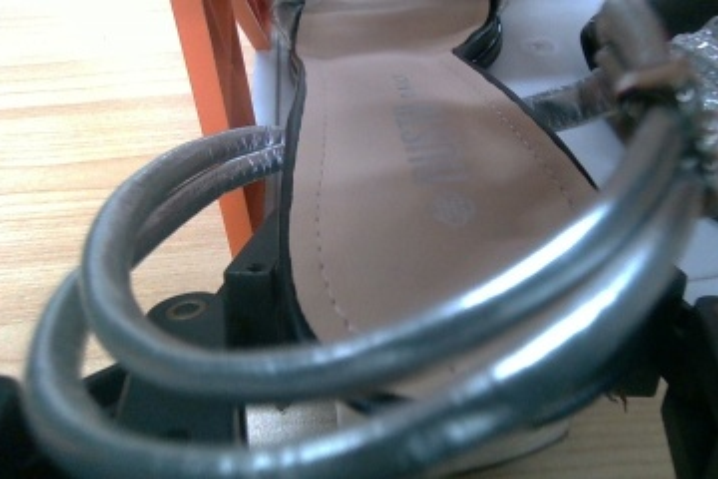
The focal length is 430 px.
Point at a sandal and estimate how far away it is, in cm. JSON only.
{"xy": [401, 184], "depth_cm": 8.9}
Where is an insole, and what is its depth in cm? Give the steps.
Pixel: (439, 184)
Endpoints: (296, 170), (579, 170)
Span in the image = 579 − 296 = 283 px
Physical span ≈ 5.9 cm
Distance from the camera = focal length × physical span / span in the image = 430 × 5.9 / 283 = 9.0 cm
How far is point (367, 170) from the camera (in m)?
0.092
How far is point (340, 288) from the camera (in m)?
0.072
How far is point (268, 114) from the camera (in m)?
0.161
